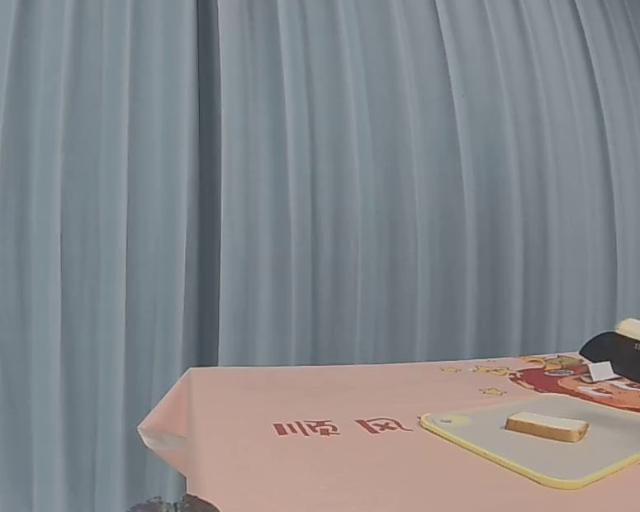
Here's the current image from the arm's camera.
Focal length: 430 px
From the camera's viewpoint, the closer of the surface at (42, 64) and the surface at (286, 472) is the surface at (286, 472).
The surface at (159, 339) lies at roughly 44 inches from the camera.
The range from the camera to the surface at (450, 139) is 57 inches.
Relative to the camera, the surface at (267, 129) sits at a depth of 50 inches.
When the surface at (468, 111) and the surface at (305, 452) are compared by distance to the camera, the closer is the surface at (305, 452).
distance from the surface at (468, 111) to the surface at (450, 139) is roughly 5 inches
